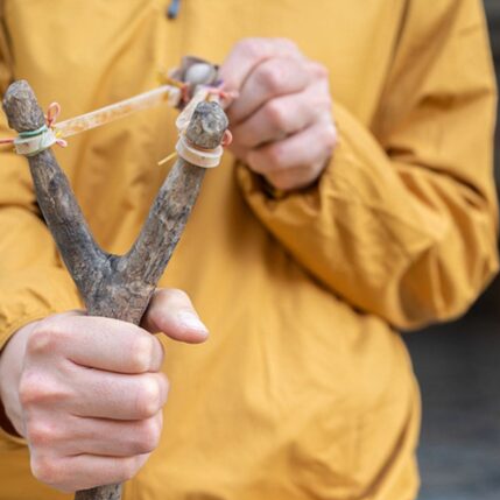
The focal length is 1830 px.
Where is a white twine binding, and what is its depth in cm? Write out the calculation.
Location: (198, 154)
Edge pixels: (175, 147), (219, 161)
Span in pixels = √((219 − 175)² + (161 − 147)²) = 46 px
Physical span ≈ 2.4 cm
Depth = focal length × physical span ÷ span in pixels = 1830 × 2.4 ÷ 46 = 95.5 cm
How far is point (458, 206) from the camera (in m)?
1.41
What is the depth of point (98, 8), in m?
1.29
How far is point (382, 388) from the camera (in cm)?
133.6
